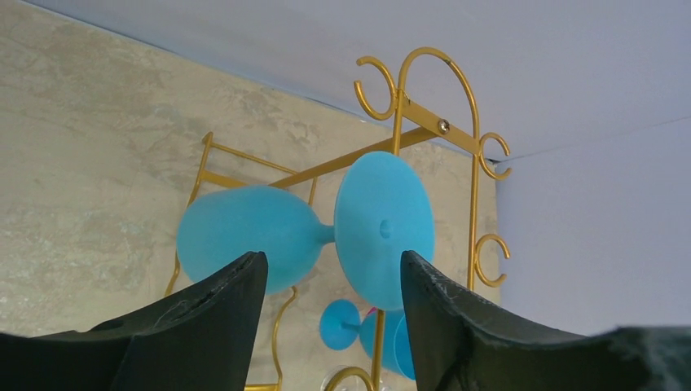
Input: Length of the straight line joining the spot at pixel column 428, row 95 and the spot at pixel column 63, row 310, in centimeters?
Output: 53.7 cm
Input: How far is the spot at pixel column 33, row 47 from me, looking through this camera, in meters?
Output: 0.367 m
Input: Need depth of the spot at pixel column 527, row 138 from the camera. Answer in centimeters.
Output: 71.0 cm
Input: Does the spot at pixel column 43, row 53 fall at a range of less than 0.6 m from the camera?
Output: yes
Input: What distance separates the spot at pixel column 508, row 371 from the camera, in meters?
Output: 0.051 m
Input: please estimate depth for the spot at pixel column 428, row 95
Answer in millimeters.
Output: 552 mm
